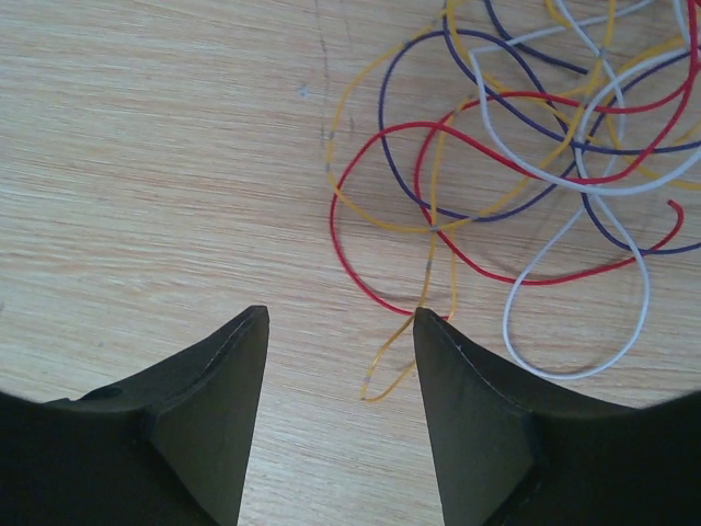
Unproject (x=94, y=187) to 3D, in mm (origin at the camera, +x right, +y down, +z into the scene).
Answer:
(-113, -33, 201)

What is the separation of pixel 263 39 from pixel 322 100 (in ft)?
0.119

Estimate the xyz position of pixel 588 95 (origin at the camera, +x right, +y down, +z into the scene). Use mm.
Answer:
(104, -67, 172)

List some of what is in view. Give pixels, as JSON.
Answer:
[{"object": "wires", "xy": [526, 164]}]

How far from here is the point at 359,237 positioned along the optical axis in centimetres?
18.9

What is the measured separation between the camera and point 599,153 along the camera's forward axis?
0.174 meters

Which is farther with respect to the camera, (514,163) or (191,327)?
(191,327)

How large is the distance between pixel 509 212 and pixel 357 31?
0.100 meters

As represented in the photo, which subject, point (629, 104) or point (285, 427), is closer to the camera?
point (629, 104)

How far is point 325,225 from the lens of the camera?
190 millimetres

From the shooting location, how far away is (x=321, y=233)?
191 mm

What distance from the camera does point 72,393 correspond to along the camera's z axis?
214 millimetres

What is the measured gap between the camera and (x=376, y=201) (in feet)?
0.613

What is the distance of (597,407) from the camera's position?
0.065m

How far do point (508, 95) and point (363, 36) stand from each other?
0.066 meters

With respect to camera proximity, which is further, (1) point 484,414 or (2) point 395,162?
(2) point 395,162

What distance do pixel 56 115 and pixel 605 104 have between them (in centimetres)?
24.2

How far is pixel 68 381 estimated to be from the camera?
21.3 centimetres
